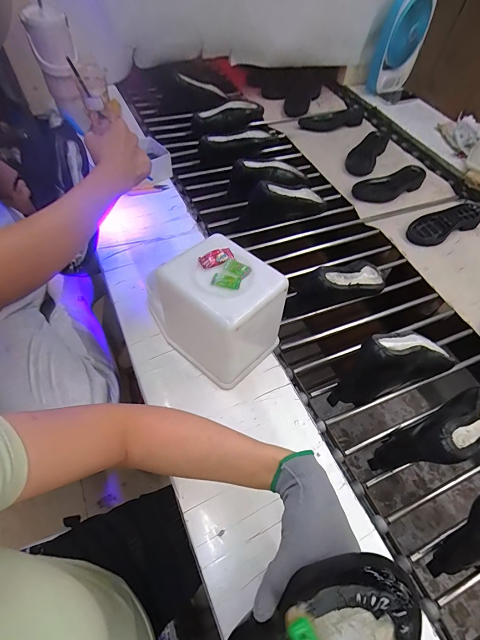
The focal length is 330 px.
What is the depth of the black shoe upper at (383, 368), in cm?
57.9
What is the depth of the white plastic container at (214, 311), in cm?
50.9
